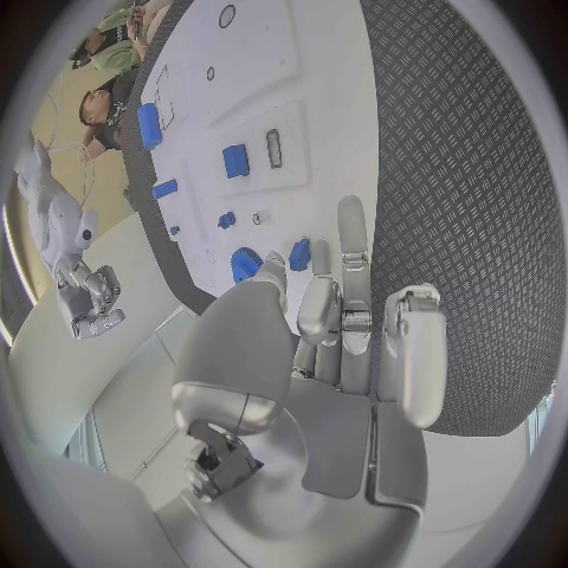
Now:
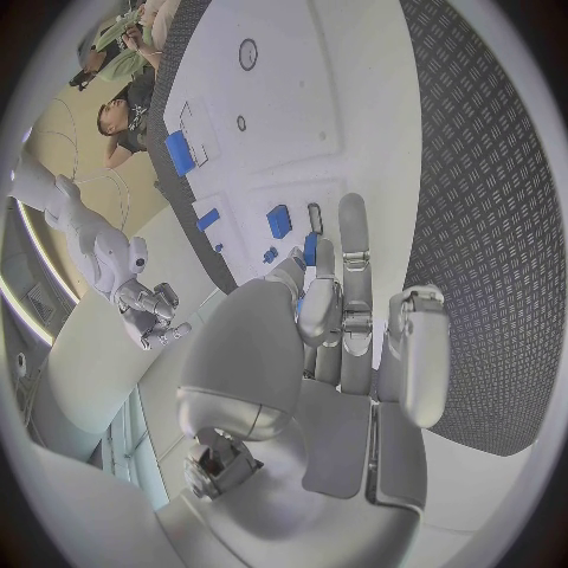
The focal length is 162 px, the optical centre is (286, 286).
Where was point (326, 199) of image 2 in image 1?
[284, 124]
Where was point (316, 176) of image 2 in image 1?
[275, 103]
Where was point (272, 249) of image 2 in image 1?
[230, 213]
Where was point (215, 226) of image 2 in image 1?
[172, 201]
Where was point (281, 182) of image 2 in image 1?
[241, 122]
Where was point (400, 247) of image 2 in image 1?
[365, 160]
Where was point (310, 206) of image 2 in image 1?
[269, 135]
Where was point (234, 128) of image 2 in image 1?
[204, 80]
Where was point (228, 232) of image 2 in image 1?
[186, 209]
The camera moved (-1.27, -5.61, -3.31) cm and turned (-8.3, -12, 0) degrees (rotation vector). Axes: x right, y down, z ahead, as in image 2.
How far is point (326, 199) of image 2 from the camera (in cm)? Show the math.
Match in image 1: (284, 124)
Lens distortion: too large to triangulate
Depth by eye ≈ 11.3 cm
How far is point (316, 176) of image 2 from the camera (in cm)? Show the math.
Match in image 1: (275, 103)
Lens distortion: too large to triangulate
Depth by eye ≈ 10.7 cm
